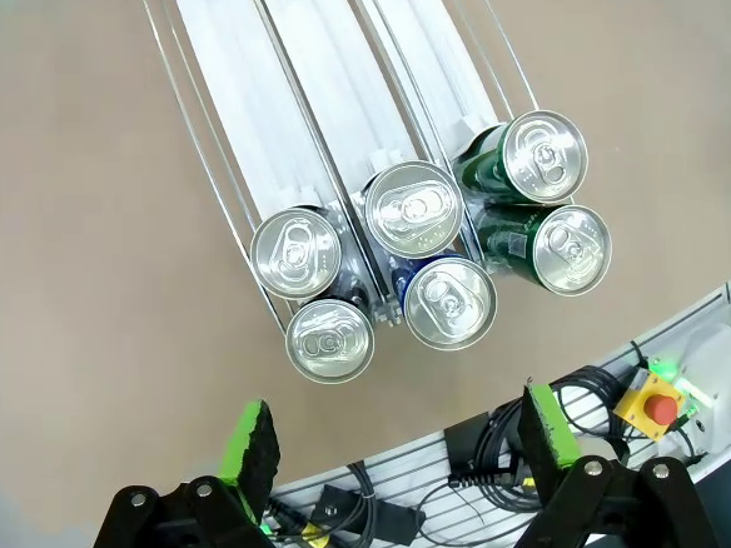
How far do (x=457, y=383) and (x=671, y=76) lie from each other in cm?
37.9

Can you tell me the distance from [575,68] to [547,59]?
0.093 feet

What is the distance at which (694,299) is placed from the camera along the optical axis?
15.28 inches

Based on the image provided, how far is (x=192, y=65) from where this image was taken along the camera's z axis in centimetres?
35.2

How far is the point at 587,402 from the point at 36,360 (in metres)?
0.690

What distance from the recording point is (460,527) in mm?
582

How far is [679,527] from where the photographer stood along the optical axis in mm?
73

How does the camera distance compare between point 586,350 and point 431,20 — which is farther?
point 586,350

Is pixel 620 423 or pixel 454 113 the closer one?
pixel 454 113

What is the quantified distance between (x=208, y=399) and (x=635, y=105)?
1.622ft

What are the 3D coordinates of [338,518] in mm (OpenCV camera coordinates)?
(-38, 336, 558)

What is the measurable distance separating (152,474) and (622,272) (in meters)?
0.519

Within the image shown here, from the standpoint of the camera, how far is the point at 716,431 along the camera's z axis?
18.36 inches

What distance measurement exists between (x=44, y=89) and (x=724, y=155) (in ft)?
2.329

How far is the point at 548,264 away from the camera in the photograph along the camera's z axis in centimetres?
23.7

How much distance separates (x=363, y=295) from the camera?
1.201ft

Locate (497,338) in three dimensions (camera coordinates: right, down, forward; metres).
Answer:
(0.119, 0.057, 0.391)

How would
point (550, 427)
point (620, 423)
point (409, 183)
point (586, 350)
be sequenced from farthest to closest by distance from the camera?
point (620, 423) > point (586, 350) > point (409, 183) > point (550, 427)

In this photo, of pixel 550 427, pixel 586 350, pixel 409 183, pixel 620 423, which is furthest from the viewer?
pixel 620 423

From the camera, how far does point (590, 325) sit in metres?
0.390

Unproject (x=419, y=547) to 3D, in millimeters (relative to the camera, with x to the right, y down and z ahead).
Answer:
(81, 408, 587)

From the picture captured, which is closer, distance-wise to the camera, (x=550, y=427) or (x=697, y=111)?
(x=550, y=427)

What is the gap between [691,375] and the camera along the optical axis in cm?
51.3
